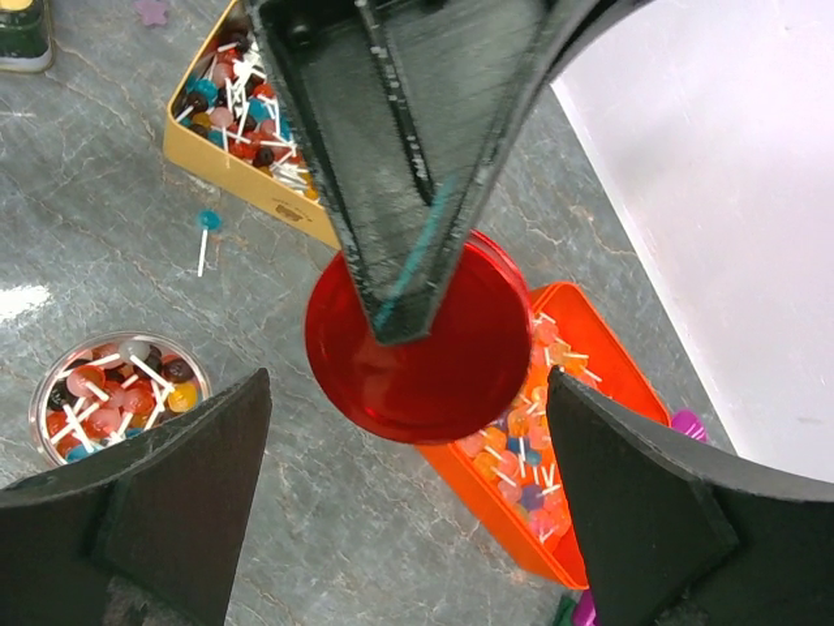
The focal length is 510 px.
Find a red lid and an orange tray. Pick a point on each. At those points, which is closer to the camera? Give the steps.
Red lid: at (433, 390), depth: about 13.8 cm
Orange tray: at (583, 329), depth: about 46.5 cm
Comparison: 13.8 < 46.5
Closer to the camera: red lid
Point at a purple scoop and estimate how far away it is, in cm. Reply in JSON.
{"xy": [693, 423], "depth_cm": 49.6}
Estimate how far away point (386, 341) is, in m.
0.13
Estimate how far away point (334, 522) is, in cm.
35.7
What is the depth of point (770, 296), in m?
0.51
